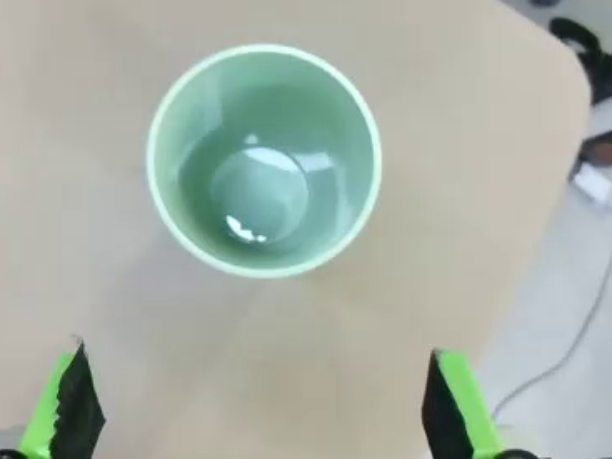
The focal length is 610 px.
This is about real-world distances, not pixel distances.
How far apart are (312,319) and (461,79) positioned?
0.184 metres

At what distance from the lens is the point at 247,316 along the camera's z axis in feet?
1.228

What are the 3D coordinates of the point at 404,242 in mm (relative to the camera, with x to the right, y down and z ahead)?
(63, 9, 381)

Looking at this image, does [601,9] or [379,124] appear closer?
[379,124]

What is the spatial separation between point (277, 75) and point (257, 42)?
143mm

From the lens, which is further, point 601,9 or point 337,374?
point 601,9

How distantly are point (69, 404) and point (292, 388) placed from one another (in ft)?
0.890

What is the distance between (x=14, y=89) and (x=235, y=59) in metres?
0.224

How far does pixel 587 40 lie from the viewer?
3.825 ft

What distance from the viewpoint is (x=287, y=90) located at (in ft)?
0.859

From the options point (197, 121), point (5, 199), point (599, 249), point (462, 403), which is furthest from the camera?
point (599, 249)

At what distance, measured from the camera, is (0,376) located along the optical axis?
0.360 meters

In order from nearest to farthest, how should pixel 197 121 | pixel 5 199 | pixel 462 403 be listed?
pixel 462 403 < pixel 197 121 < pixel 5 199

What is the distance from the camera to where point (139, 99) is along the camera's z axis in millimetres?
369

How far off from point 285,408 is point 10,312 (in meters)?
0.190

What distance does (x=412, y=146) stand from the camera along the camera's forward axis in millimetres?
380

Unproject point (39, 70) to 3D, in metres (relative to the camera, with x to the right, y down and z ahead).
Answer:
(-0.177, -0.105, 0.366)

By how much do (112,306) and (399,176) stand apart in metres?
0.199

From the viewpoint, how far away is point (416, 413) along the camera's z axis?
1.249ft

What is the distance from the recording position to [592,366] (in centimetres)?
131.6

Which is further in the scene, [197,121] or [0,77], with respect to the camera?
[0,77]

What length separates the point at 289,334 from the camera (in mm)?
376

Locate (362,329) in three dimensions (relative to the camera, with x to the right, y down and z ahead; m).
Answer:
(0.036, 0.063, 0.380)
